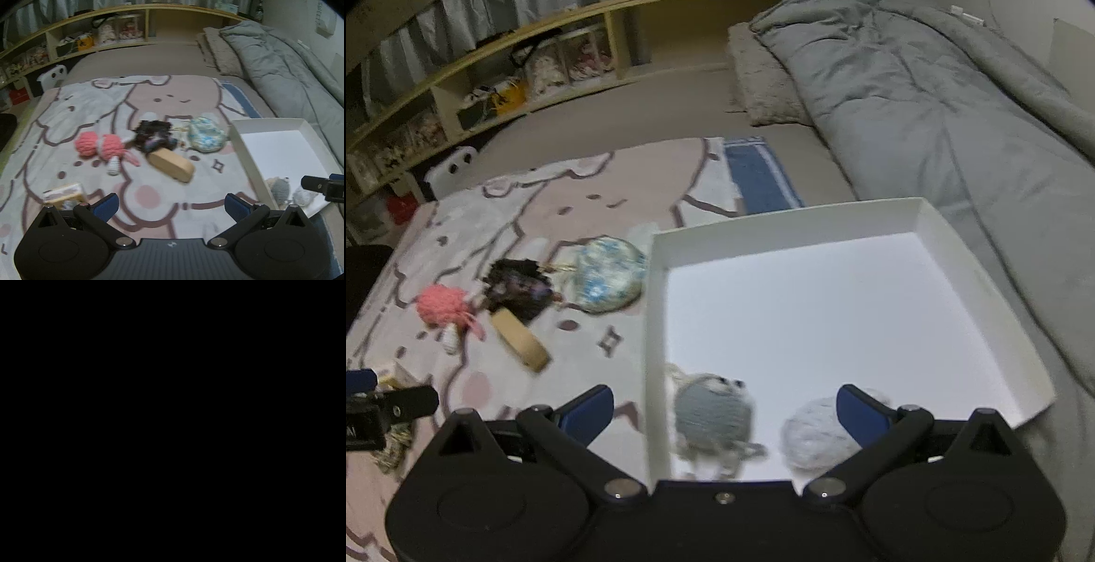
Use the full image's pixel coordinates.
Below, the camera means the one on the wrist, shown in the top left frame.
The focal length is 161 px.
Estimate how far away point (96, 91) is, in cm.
47.4
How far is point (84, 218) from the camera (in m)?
0.076
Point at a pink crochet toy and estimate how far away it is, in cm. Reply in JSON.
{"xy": [100, 146], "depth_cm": 28.7}
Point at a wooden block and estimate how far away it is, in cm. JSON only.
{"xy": [172, 165], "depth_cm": 28.8}
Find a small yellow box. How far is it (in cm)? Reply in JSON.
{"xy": [64, 193], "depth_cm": 20.6}
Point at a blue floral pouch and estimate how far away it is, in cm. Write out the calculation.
Location: (205, 133)
Edge pixels: (186, 134), (226, 134)
Size in the image = 226 - 186 = 40 px
Real size ≈ 9.4 cm
Depth = focal length * real size / size in the image = 161 * 9.4 / 40 = 37.8 cm
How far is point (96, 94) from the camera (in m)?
0.466
